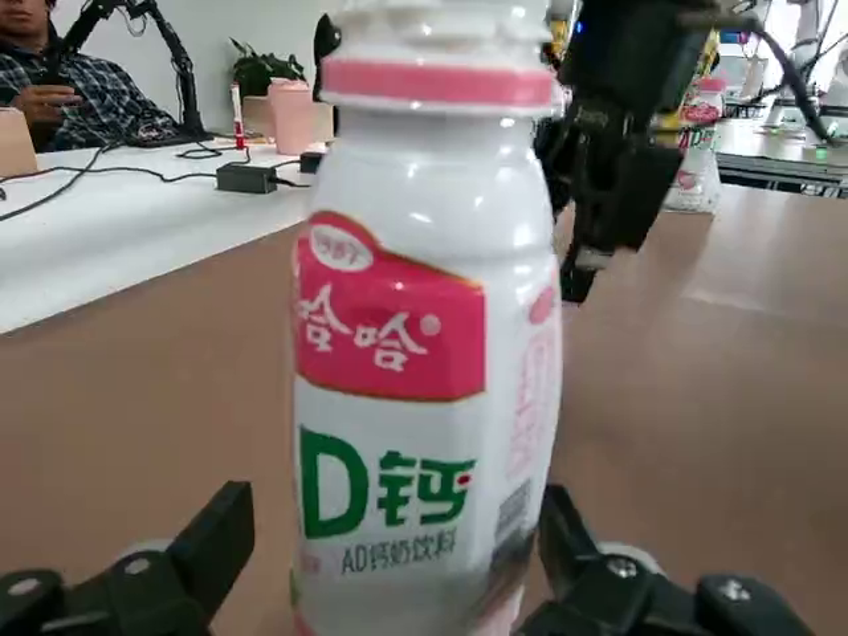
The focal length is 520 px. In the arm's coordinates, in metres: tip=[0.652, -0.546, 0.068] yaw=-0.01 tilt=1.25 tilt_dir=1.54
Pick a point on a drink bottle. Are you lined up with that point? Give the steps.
Drink bottle: at (424, 331)
Where the gripper would land if lowered straight down: (393, 635)
Error right in the image ≈ 0.005 m
Error up in the image ≈ -0.045 m (as if seen from straight overhead; perspective puts the point's pixel above the landing spot)
Image right, in the arm's axes = (cos(yaw), sin(yaw)) = (cos(-0.01), sin(-0.01)) = (1.000, -0.010)
Image up, in the arm's axes = (-sin(yaw), cos(yaw)) = (0.010, 1.000)
Move = error right × image right + error up × image up = 0.005 × (1.000, -0.010) + (-0.045) × (0.010, 1.000) = (0.005, -0.045) m
Goal = tip + move = (0.652, -0.546) + (0.005, -0.045) = (0.657, -0.591) m
Length of the move = √(0.005² + (-0.045)²) = 0.045 m
Lined up (within 0.02 m)? 0.045 ≥ 0.02, so no
